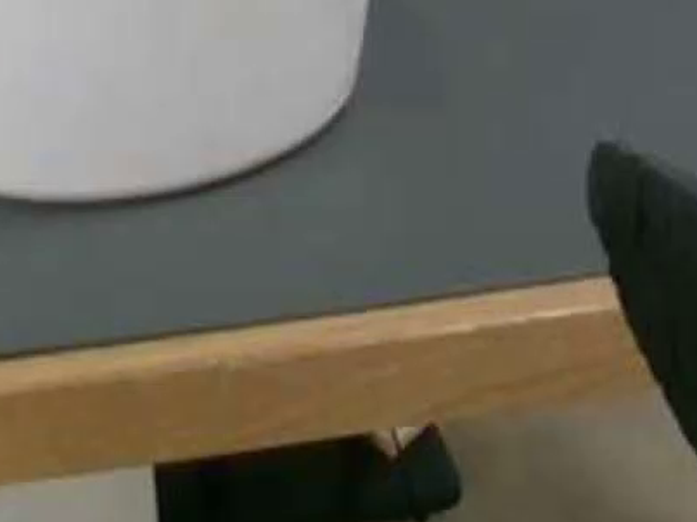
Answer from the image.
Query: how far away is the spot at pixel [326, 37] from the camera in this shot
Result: 29.5 cm
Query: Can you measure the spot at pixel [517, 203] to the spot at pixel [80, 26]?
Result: 14.7 cm
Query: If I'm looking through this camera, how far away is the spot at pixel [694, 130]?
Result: 33.2 cm
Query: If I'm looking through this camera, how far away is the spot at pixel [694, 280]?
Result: 11.2 cm
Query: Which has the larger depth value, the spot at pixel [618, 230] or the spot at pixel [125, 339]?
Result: The spot at pixel [125, 339]
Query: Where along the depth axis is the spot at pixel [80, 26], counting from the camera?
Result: 23.6 cm
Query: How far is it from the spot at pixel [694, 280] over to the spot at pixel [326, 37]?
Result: 20.0 cm
